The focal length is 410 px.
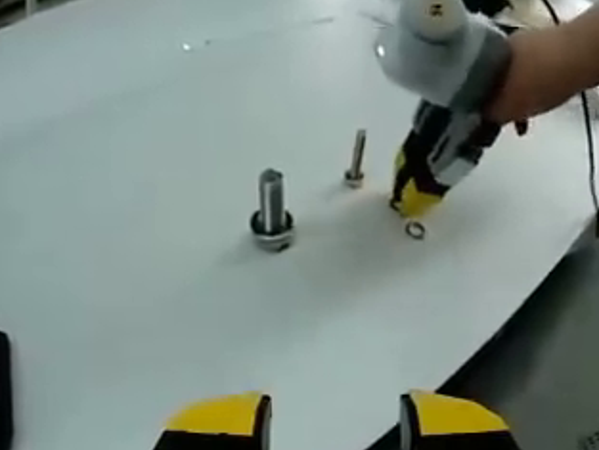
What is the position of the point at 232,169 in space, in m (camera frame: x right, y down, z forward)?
(-0.067, -0.055, 0.398)

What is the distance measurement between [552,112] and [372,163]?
0.357m

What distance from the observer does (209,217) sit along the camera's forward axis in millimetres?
354

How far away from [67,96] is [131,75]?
101 mm

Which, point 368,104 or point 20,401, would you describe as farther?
point 368,104

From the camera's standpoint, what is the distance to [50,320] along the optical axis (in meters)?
0.275

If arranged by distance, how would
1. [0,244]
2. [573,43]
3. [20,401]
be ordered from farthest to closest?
[0,244], [20,401], [573,43]

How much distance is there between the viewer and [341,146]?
1.409 ft

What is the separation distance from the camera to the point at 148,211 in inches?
14.05

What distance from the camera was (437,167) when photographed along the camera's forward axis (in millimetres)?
293

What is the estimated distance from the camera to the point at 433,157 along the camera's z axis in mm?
299

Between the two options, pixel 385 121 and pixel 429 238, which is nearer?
pixel 429 238

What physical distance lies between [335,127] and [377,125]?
52mm

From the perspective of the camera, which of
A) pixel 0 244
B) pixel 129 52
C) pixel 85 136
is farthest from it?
pixel 129 52

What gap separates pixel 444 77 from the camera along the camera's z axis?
22.8cm

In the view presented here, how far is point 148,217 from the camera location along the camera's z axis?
0.352m

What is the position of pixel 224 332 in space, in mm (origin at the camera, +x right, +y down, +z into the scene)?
(-54, 77, 281)

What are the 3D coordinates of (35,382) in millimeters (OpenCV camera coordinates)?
(-200, 117, 240)

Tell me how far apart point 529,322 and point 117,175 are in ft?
1.378

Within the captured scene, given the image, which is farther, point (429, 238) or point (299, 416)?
point (429, 238)

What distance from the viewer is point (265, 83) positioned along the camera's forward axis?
0.519m

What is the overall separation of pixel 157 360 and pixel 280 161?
231mm

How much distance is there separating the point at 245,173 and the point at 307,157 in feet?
0.217
